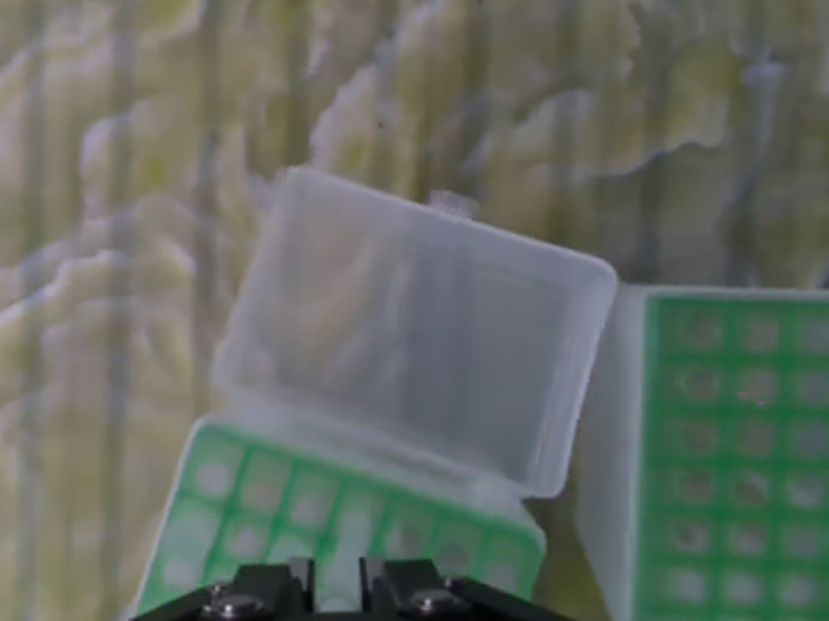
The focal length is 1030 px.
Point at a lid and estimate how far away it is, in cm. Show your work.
Position in the image: (417, 326)
Edge pixels: (381, 447), (452, 217)
Size in the image = √((452 − 381)² + (447 − 217)²) = 241 px
Physical size ≈ 10.8 cm
Depth = focal length × physical size / size in the image = 1030 × 10.8 / 241 = 46.2 cm
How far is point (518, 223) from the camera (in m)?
0.46
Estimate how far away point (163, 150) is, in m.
0.46
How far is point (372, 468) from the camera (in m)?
0.34
